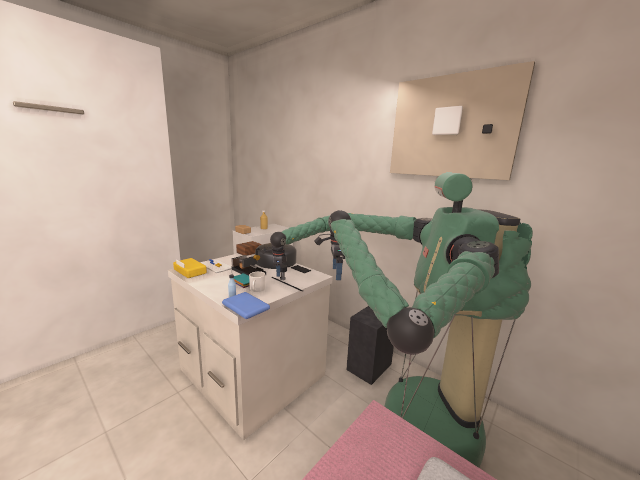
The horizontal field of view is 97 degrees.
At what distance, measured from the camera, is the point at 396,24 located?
74.50 inches

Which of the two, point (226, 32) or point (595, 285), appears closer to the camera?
point (595, 285)

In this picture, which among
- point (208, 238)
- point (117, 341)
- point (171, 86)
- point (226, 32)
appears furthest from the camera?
point (208, 238)

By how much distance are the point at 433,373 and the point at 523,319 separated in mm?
780

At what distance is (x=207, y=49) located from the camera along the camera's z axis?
2.97m

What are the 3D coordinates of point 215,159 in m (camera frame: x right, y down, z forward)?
(-1.217, -0.937, 3.288)

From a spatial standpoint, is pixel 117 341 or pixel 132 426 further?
pixel 117 341

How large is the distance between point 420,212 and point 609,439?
63.33 inches

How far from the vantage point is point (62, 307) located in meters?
2.04

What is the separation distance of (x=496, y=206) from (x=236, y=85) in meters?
2.88

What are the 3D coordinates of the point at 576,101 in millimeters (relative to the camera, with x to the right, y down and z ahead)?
(1263, -682, 1391)

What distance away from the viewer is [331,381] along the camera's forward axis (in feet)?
6.62

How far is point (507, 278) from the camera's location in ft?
3.91

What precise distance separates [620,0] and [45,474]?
11.284 feet

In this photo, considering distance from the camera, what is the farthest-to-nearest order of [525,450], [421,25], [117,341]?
1. [117,341]
2. [421,25]
3. [525,450]

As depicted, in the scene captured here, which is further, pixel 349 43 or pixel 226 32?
pixel 226 32

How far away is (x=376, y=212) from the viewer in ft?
7.35

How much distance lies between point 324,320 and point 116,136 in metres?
2.01

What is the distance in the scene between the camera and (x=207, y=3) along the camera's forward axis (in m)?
2.08

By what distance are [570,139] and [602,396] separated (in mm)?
1377

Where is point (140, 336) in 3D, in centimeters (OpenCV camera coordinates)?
(-154.4, 83.0, 242.8)

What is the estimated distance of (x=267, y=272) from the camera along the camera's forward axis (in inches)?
74.48

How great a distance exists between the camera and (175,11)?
87.24 inches
